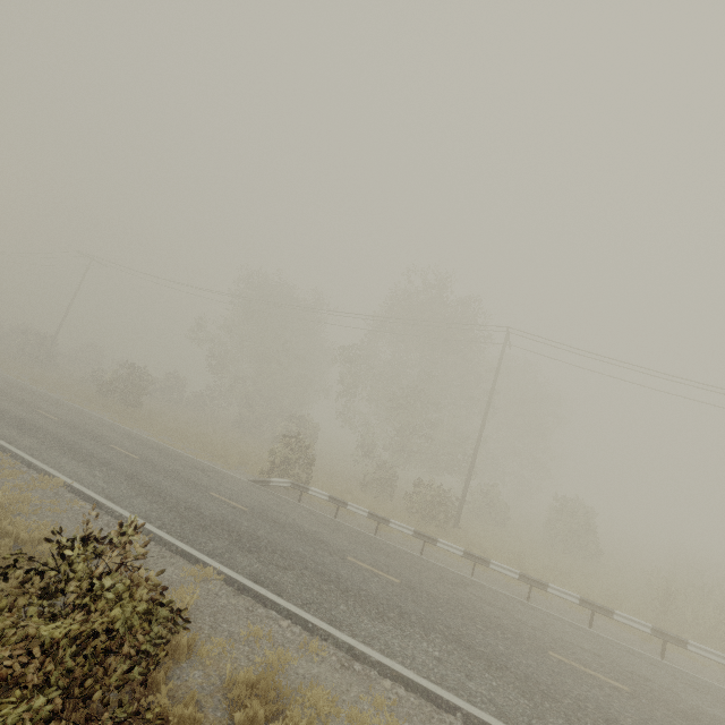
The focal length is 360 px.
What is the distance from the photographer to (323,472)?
2491 cm

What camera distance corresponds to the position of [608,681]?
883cm

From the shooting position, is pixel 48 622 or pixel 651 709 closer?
pixel 48 622

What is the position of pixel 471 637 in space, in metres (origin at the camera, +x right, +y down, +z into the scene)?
(2.71, 6.80, 8.98)

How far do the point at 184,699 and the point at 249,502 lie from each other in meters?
9.21

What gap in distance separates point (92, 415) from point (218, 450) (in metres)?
7.62

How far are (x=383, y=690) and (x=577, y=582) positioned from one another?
45.6ft

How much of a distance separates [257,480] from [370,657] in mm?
11518

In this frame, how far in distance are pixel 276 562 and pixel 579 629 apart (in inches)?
393

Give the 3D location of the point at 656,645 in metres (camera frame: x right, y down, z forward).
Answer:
(10.43, 10.03, 12.86)

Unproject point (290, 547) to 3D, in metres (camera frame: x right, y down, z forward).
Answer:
(-2.18, 5.62, 10.99)

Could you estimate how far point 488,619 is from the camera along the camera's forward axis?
10.2 meters

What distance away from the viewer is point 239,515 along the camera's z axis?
12273 millimetres

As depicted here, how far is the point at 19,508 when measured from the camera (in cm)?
893

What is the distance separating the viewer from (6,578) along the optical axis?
13.4ft

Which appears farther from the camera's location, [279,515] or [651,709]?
[279,515]

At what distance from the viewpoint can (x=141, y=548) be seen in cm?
461

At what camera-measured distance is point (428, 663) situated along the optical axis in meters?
7.57

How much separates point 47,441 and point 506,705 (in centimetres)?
1697

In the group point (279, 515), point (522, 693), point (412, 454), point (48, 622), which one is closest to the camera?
point (48, 622)

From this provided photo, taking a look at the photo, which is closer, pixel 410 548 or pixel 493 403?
pixel 410 548

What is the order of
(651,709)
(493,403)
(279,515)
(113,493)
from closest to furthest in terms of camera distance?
(651,709) < (113,493) < (279,515) < (493,403)

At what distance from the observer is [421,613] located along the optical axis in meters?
9.41
